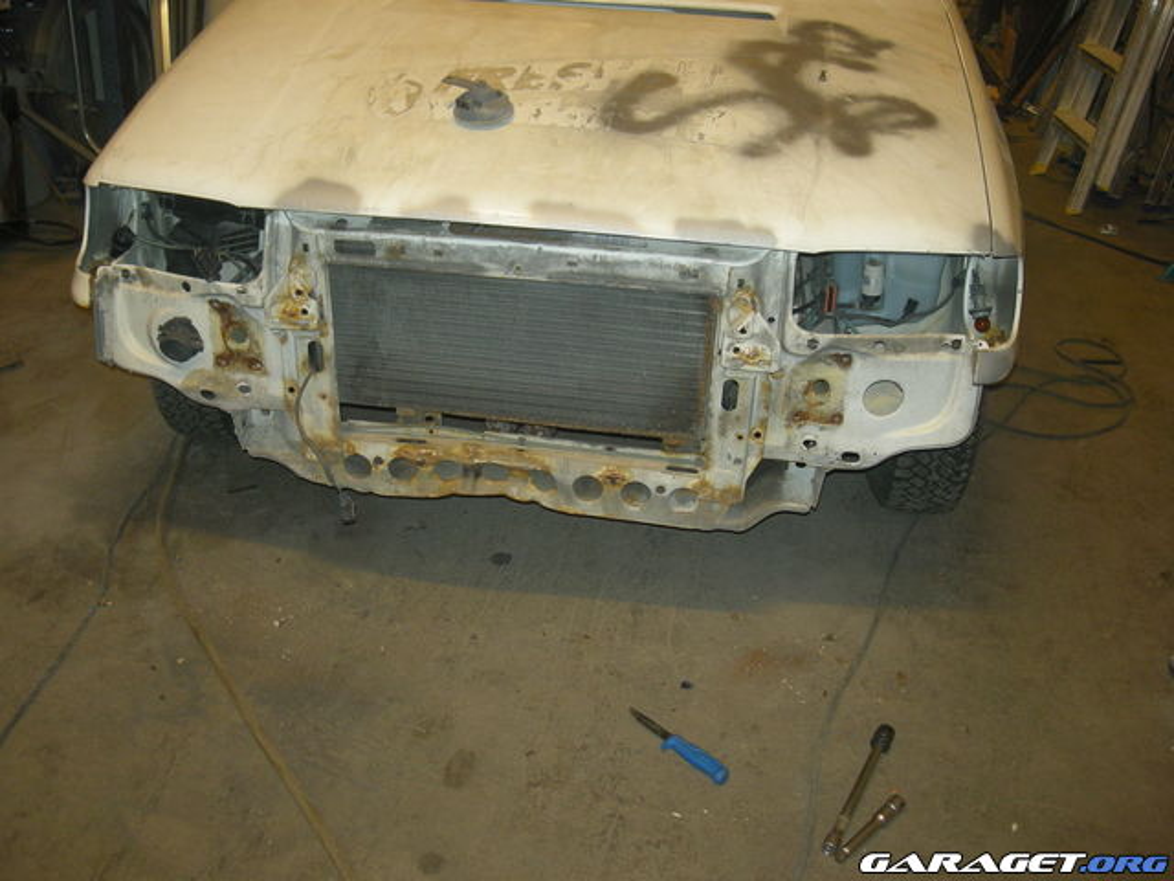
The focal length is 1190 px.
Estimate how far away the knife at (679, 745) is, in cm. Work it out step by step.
Opposite edges: (630, 712), (728, 779)
Physical size across the view ≈ 18.5 cm
Size in the image = √((728 - 630)² + (779 - 712)²) = 119 px
Depth = focal length × physical size / size in the image = 1190 × 18.5 / 119 = 185.0 cm
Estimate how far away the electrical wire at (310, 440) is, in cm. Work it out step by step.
Opposite edges: (310, 365), (337, 492)
Physical size across the view ≈ 22.8 cm
Size in the image = √((337 - 310)² + (492 - 365)²) = 130 px
Depth = focal length × physical size / size in the image = 1190 × 22.8 / 130 = 208.7 cm
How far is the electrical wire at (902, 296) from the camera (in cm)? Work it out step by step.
Opposite edges: (827, 287), (960, 282)
Physical size across the view ≈ 21.9 cm
Size in the image = √((960 - 827)² + (287 - 282)²) = 133 px
Depth = focal length × physical size / size in the image = 1190 × 21.9 / 133 = 195.9 cm
